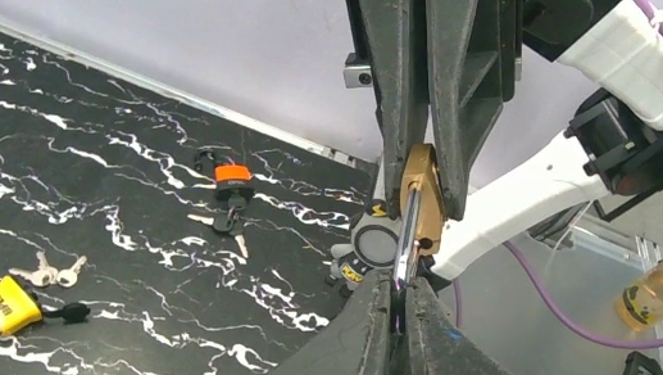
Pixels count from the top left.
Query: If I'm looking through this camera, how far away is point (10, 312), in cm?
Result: Around 54.7 cm
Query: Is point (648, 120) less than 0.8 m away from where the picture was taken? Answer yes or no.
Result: Yes
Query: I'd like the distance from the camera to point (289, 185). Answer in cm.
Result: Around 78.5 cm
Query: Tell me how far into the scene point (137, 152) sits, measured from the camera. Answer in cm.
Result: Around 74.3 cm
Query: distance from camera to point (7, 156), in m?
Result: Around 0.683 m
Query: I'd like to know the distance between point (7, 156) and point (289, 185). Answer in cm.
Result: Around 32.8 cm
